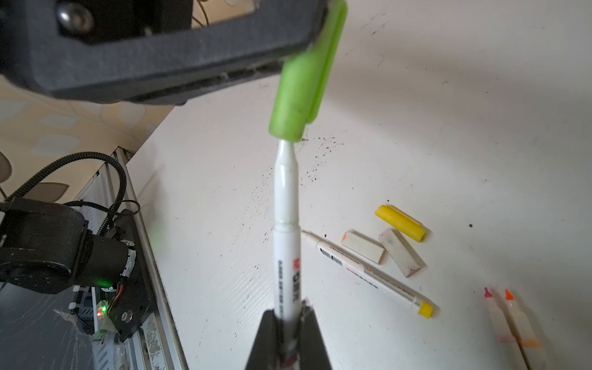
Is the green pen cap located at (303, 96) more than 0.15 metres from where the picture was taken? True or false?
false
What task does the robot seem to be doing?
Capping or uncapping a marker
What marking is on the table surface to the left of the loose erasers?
Scattered small dark specks
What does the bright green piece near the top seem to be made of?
It seems to be made of plastic.
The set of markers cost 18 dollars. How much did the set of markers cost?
The set of markers cost 18 dollars.
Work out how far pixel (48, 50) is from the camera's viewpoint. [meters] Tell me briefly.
Measured from the camera, pixel (48, 50) is 0.06 metres away.
